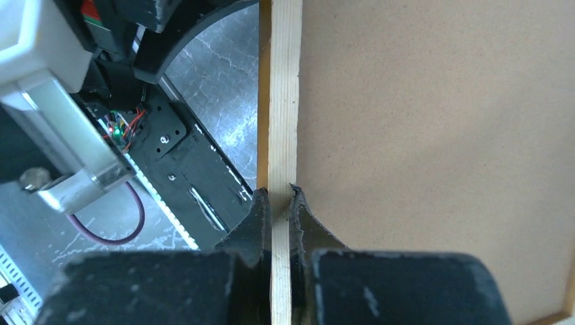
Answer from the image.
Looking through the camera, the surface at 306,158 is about 161mm away.
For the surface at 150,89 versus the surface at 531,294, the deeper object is the surface at 150,89.
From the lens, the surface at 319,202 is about 168mm away.
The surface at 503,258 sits 226mm from the camera.
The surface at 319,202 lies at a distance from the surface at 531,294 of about 223mm.
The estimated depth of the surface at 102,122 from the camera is 411mm.
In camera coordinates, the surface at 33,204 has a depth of 490mm.
